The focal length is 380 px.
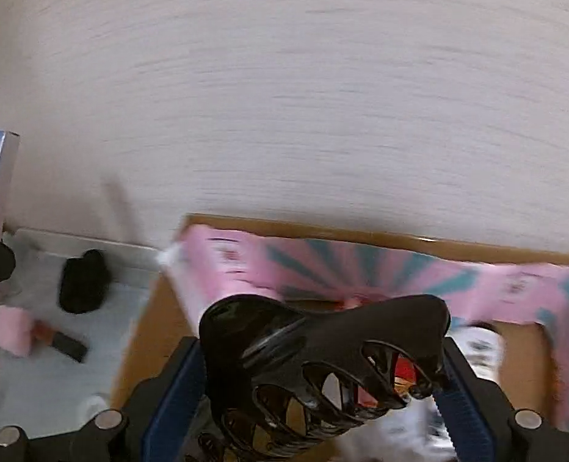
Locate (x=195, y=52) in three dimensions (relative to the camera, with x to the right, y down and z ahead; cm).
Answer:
(-4.5, -8.7, 16.4)

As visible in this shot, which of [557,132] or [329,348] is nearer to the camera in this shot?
[329,348]

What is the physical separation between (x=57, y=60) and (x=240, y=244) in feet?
0.585

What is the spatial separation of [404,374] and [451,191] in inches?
5.22

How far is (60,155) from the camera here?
0.811 ft

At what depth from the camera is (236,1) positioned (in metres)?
0.141

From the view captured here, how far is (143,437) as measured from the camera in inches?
2.70

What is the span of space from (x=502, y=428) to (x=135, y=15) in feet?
0.704

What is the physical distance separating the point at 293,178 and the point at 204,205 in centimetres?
7.3

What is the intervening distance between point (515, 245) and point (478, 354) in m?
0.082

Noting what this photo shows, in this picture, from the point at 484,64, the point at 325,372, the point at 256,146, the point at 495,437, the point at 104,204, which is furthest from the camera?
the point at 104,204

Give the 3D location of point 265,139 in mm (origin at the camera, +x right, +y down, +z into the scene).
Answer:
(-11, -50, 199)

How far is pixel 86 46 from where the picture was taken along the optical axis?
171 millimetres

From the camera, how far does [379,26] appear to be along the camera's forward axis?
0.135 metres

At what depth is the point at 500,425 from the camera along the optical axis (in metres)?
0.065

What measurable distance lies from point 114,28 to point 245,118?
89mm

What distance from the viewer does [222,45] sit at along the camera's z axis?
6.26 inches

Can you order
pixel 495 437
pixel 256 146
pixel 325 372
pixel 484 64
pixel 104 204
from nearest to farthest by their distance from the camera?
pixel 495 437 < pixel 325 372 < pixel 484 64 < pixel 256 146 < pixel 104 204

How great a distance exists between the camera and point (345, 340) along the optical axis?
9.6cm

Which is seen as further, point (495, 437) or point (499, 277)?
point (499, 277)

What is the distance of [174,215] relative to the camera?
271 millimetres

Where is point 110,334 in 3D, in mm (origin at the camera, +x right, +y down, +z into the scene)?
(-175, 100, 335)

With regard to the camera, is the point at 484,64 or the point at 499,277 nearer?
the point at 484,64
